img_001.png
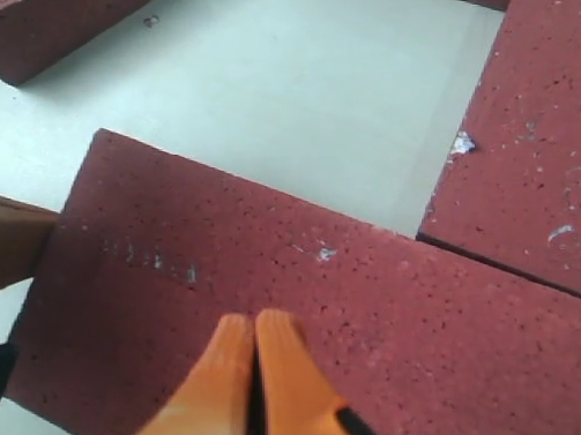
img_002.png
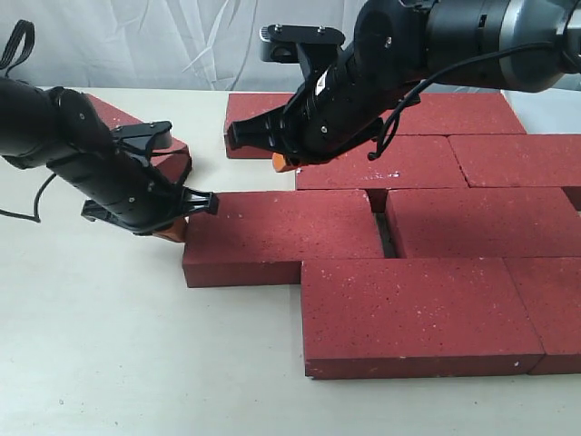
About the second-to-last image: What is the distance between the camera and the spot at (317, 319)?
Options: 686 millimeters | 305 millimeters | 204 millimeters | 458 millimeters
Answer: 204 millimeters
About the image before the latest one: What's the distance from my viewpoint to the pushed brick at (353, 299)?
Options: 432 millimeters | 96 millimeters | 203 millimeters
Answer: 203 millimeters
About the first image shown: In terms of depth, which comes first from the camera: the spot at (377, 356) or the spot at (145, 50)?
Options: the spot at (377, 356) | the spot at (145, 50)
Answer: the spot at (377, 356)
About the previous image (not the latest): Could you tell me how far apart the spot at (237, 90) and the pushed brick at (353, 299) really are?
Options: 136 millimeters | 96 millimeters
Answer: 136 millimeters
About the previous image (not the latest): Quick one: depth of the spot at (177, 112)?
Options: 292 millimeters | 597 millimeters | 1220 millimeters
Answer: 292 millimeters
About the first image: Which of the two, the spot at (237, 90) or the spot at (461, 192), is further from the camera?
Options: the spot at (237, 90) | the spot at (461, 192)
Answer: the spot at (237, 90)
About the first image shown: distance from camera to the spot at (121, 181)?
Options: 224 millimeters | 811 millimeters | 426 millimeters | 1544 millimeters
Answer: 224 millimeters
